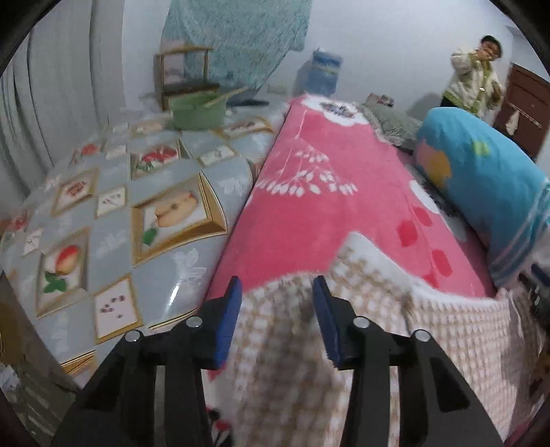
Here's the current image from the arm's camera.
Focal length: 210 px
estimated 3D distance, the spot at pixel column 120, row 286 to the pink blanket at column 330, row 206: 10.9 inches
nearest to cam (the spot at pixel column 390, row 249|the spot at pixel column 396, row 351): the spot at pixel column 396, row 351
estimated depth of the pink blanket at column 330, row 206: 10.7 inches
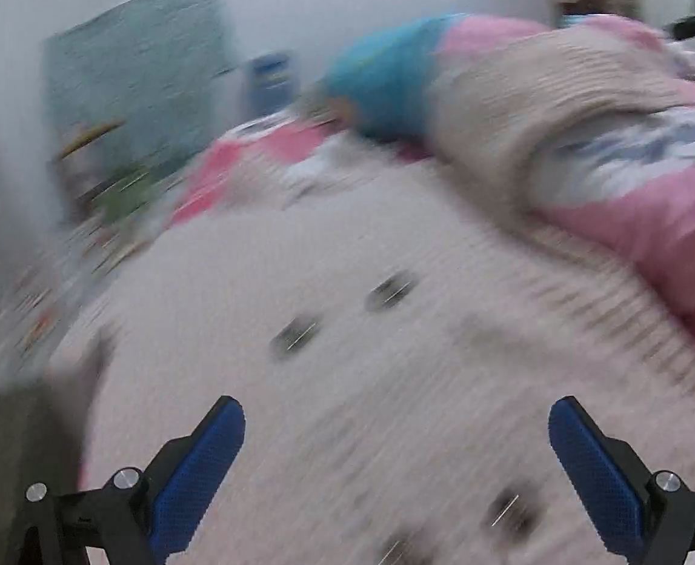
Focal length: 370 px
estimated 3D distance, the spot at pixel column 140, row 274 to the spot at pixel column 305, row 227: 8.4 inches
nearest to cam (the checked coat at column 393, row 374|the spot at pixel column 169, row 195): the checked coat at column 393, row 374
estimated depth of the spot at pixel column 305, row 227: 16.4 inches
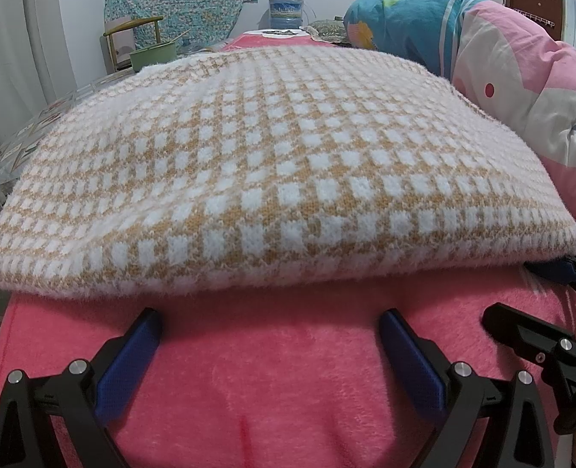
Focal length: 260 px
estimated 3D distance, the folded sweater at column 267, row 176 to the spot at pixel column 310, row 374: 3.7 inches
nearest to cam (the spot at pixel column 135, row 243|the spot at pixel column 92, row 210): the spot at pixel column 135, row 243
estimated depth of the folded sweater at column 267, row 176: 5.1 inches
